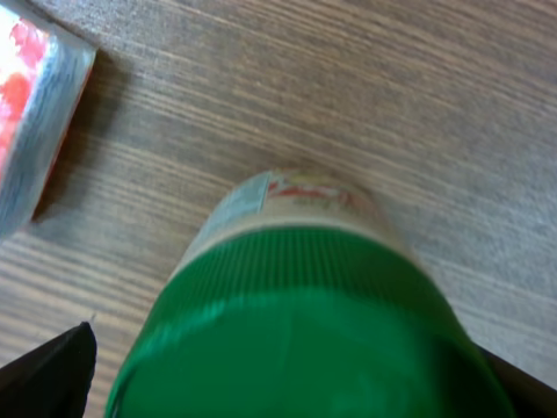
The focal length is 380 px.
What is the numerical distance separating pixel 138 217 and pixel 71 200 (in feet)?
0.09

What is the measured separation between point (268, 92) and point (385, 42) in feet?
0.13

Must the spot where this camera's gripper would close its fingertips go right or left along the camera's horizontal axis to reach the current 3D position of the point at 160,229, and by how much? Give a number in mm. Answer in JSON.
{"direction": "left", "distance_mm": 39}

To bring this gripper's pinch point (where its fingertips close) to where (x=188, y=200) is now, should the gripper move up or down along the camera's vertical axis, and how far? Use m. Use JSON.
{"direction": "up", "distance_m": 0.038}

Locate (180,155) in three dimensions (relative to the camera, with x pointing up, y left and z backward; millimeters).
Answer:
(19, 34, -129)

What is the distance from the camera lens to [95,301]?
148 mm

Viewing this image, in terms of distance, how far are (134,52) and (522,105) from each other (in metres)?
0.12

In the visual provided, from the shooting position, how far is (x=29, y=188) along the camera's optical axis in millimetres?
121

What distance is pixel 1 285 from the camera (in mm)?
147

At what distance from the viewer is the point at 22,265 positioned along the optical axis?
5.67 inches

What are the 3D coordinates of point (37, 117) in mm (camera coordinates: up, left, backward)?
(26, 70, -106)

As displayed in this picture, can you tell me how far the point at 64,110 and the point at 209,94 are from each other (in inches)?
1.81

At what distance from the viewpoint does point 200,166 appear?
13.0cm

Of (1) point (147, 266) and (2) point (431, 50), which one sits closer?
(2) point (431, 50)

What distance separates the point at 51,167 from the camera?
12.7 centimetres

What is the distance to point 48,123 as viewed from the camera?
0.11 meters

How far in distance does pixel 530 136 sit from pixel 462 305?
64mm

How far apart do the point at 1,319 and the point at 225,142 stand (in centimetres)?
12.3

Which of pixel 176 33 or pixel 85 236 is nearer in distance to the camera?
pixel 176 33

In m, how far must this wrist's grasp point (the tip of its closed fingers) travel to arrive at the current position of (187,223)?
0.06

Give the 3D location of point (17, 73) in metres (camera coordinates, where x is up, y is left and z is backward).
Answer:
(0.036, 0.070, -0.097)

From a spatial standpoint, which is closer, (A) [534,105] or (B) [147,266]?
(A) [534,105]

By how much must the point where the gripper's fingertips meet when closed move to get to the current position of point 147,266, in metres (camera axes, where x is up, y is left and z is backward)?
(0.013, 0.046, -0.047)

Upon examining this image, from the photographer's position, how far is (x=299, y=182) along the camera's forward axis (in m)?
0.11

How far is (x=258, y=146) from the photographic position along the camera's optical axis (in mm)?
127
